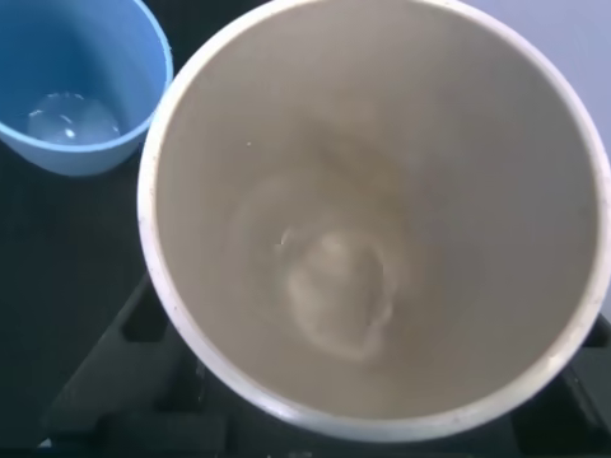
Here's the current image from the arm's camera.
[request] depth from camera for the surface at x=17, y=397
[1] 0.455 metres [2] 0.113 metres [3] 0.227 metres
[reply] [3]
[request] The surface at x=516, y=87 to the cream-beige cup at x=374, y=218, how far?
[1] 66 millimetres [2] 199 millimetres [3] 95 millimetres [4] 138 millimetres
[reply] [1]
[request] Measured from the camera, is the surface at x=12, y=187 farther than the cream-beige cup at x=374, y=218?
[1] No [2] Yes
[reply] [2]
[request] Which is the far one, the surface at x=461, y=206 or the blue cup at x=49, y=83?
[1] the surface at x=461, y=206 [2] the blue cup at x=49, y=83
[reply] [2]
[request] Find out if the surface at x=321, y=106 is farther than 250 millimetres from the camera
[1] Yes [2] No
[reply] [2]
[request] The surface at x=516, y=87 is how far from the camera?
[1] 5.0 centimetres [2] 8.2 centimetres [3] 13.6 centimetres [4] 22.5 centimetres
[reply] [2]
